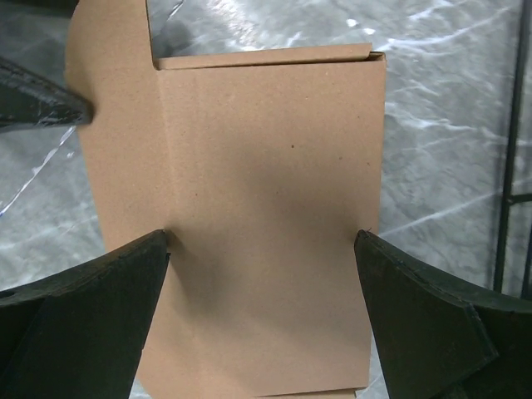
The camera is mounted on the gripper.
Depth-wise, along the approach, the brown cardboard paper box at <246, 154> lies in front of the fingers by 21 millimetres.
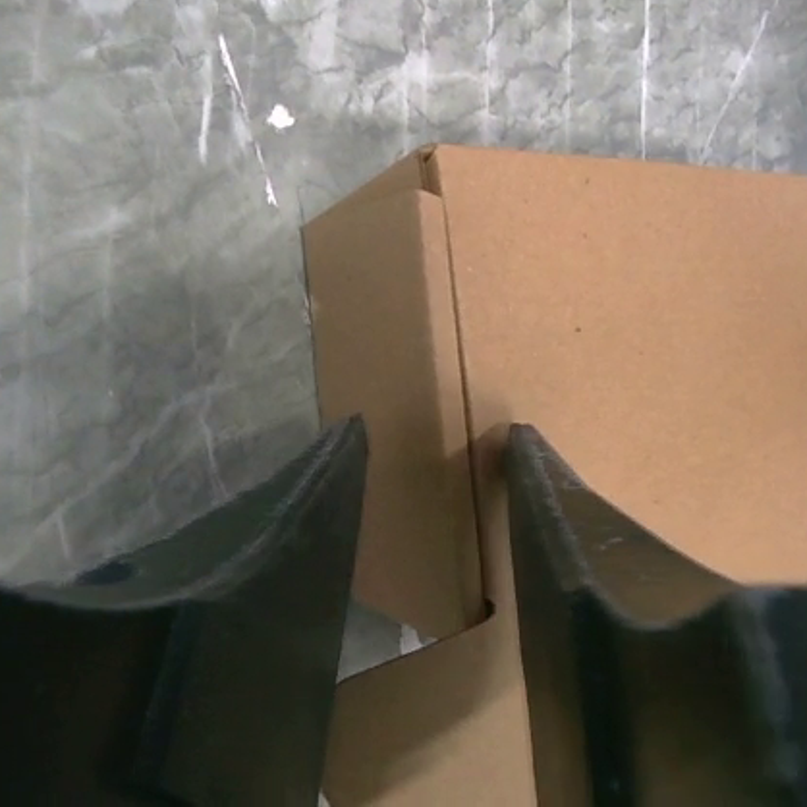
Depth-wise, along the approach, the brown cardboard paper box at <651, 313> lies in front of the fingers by 41 millimetres.
